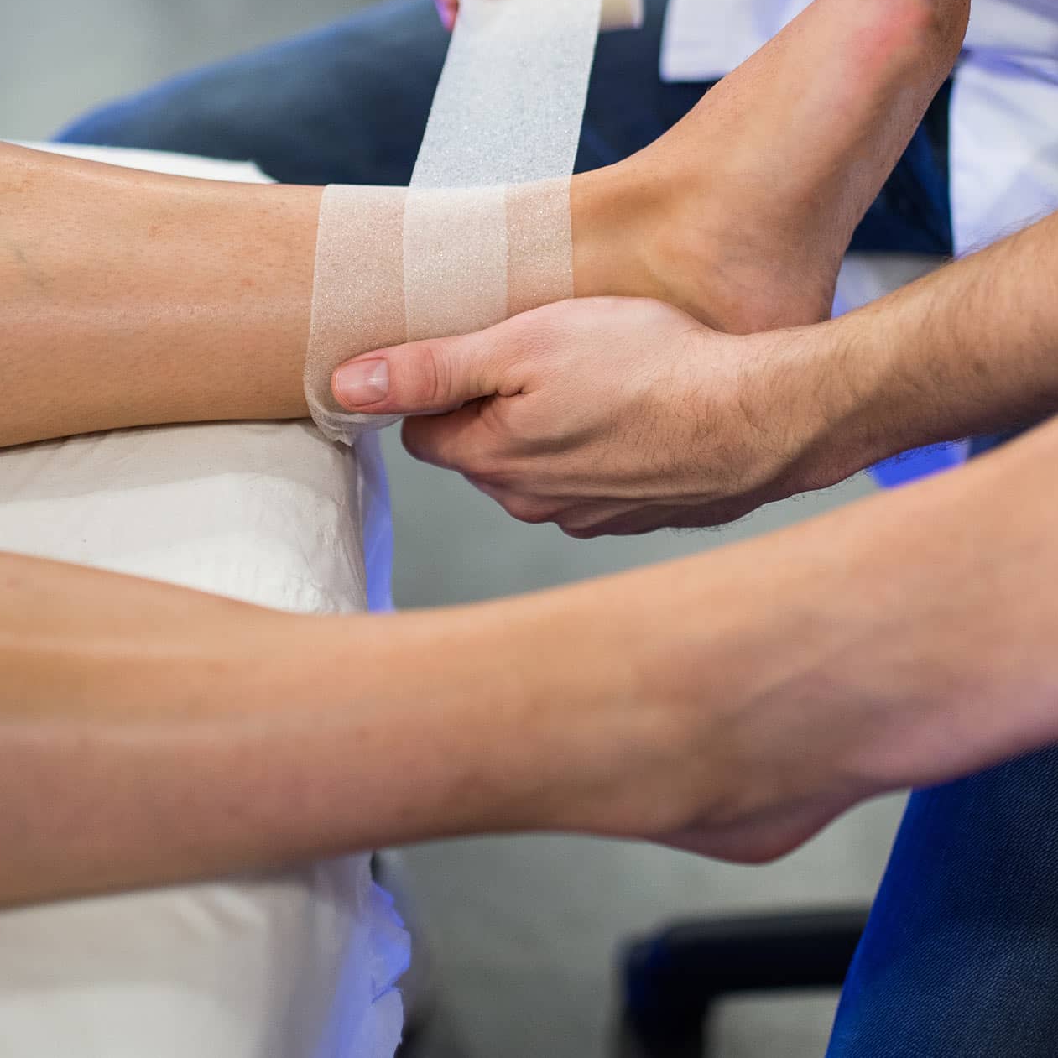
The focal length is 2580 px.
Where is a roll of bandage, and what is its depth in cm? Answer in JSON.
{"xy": [483, 145], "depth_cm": 84.5}
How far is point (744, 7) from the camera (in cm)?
93.6
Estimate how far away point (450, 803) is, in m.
0.680
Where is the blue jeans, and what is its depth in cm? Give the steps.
Pixel: (393, 93)
Opposite edges: (74, 122), (943, 151)
Size in the image = √((943 − 74)² + (151 − 122)²) = 869 px
True size ≈ 32.0 cm
Depth = focal length × true size ÷ size in the image = 2580 × 32.0 ÷ 869 = 95.0 cm
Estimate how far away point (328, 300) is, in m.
0.796
